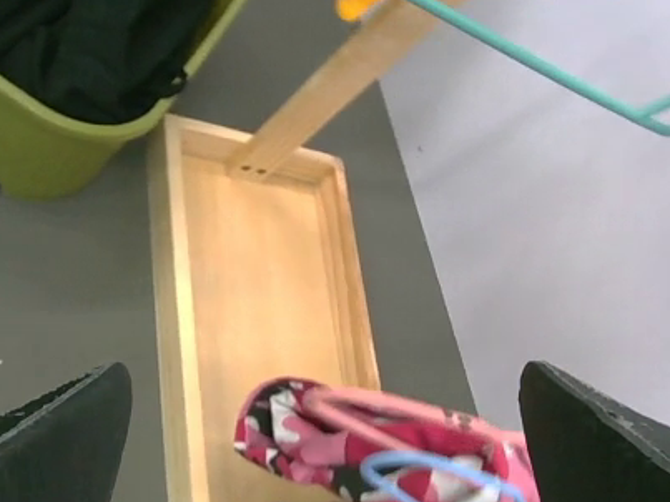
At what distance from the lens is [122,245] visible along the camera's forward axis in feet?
2.164

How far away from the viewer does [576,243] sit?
77.6cm

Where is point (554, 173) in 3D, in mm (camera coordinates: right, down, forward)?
(269, -94, 800)

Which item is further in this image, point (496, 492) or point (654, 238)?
point (654, 238)

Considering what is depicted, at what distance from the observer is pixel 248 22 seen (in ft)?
2.986

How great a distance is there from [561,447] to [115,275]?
1.905ft

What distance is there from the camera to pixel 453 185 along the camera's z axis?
0.923 meters

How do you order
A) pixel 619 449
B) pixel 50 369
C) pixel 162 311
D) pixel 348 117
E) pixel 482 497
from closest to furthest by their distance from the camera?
1. pixel 619 449
2. pixel 482 497
3. pixel 50 369
4. pixel 162 311
5. pixel 348 117

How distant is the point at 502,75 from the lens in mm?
862

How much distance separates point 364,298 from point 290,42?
0.409 metres

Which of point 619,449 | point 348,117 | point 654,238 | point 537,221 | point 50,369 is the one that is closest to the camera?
point 619,449

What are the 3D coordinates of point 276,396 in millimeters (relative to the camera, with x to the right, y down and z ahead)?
(-45, 113, 500)

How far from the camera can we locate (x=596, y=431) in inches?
4.15

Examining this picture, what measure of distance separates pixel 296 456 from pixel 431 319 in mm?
471

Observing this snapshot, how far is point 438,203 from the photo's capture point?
37.15 inches

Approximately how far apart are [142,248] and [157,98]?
0.179m

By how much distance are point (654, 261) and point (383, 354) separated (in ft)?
1.083

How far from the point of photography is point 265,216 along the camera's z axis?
0.782 meters

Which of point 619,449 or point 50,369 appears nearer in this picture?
point 619,449

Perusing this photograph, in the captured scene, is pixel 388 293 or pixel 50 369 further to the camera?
pixel 388 293

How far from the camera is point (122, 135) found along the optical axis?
51.7cm

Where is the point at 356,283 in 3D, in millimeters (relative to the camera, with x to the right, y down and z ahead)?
(26, 39, 772)

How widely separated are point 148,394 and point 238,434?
154 millimetres
